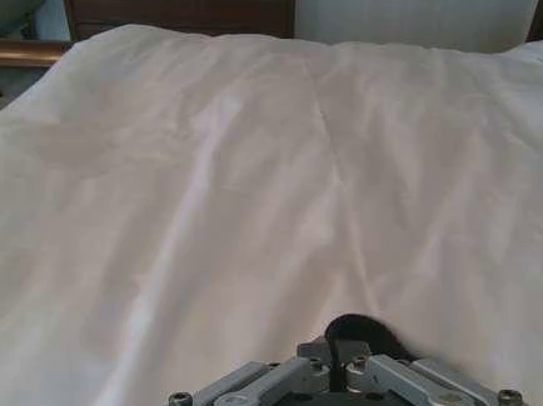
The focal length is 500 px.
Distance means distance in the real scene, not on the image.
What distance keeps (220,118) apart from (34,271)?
0.390 meters

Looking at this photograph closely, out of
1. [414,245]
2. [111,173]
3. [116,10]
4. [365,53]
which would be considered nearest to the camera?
[414,245]

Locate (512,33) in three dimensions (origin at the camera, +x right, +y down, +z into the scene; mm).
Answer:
(1537, -1085, 3117)

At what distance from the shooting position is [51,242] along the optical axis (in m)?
0.482

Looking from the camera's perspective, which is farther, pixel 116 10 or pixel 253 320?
pixel 116 10

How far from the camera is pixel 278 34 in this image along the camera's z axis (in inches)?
103.07

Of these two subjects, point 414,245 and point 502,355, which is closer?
point 502,355

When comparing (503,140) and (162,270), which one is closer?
(162,270)

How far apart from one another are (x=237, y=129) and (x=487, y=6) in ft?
9.581

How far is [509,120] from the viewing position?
822mm

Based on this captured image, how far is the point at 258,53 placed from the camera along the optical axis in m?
1.055

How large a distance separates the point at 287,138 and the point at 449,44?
111.27 inches

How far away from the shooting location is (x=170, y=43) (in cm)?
112.1

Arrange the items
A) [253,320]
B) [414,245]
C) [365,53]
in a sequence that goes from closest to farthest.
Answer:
[253,320]
[414,245]
[365,53]

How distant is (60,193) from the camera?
22.09 inches

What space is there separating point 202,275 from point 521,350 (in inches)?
10.99

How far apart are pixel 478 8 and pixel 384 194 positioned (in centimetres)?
296.0

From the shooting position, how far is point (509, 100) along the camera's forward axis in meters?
0.911

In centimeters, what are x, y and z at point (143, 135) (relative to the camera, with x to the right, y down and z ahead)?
(-18.4, -9.7, 73.5)

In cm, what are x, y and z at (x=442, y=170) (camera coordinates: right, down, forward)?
(22.9, -4.3, 65.2)

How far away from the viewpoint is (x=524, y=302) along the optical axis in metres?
0.430

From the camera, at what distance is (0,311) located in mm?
403

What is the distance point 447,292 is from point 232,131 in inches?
15.36
